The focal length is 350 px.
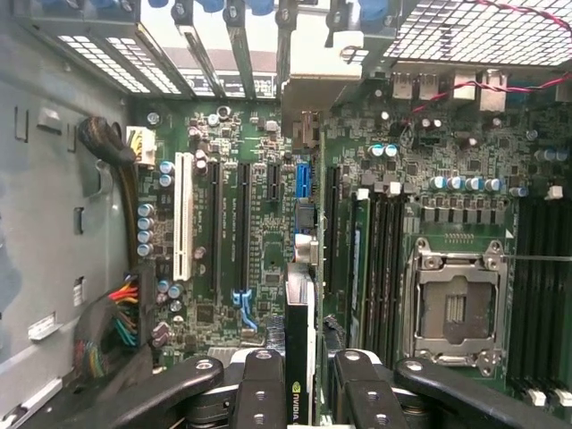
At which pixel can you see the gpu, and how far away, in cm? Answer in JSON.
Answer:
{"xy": [299, 335], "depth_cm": 12.5}

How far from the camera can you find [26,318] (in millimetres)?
149

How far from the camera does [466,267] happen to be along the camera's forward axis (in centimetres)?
25.2

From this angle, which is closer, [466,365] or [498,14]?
[498,14]

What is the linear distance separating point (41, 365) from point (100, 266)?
0.215ft

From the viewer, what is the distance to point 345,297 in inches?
9.95

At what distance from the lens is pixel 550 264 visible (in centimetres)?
25.7

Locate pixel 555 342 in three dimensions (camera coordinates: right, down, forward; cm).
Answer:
(20.2, 9.3, 26.0)

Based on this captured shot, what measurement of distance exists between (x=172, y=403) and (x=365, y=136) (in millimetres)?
212

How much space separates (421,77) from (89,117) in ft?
0.667

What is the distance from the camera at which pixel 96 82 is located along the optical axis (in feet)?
0.652

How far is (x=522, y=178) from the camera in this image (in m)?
0.254

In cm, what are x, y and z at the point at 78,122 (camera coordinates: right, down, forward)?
(-10.9, -5.1, 18.4)

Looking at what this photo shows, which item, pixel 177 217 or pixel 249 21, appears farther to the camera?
pixel 177 217

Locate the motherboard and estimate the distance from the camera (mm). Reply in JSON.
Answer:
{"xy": [251, 224], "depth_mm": 250}

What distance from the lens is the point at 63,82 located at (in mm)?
169

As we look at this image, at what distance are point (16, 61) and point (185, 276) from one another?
5.74 inches

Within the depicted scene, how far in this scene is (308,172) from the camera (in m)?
0.244
